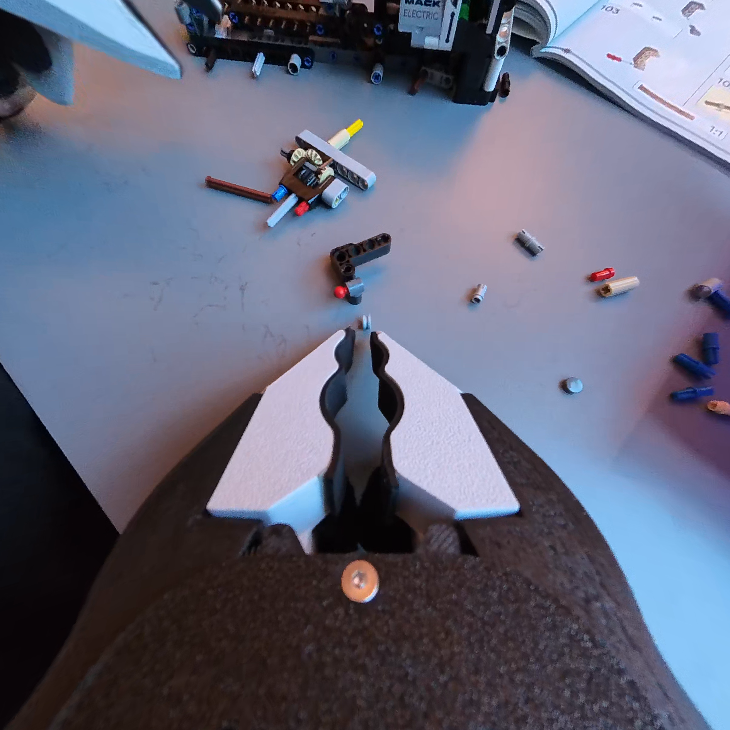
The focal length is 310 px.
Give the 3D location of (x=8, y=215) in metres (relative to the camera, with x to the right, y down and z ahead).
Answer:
(-0.204, -0.085, 0.179)

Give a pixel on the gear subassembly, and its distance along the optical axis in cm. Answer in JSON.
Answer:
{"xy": [315, 172], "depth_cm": 17.7}

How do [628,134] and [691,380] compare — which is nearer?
[691,380]

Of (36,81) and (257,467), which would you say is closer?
(257,467)

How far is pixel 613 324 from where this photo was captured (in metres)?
0.162

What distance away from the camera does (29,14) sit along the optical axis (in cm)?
11.5

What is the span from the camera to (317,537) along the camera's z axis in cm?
13.2

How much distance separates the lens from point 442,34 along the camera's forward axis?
17.6 cm

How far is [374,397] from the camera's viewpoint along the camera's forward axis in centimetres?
15.0

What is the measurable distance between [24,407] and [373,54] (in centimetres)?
28.8

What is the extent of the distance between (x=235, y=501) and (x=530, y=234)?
194mm

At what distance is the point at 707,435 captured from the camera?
5.72 inches

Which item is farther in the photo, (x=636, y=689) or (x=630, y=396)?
(x=630, y=396)

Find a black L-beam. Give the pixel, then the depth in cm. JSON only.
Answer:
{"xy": [359, 252], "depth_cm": 15.7}

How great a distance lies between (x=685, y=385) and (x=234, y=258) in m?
0.240

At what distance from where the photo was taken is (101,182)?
0.611 feet

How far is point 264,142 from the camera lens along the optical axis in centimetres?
19.6

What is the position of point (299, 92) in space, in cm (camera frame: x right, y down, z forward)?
(-4.4, -18.1, 20.9)

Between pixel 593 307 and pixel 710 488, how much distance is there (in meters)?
0.095
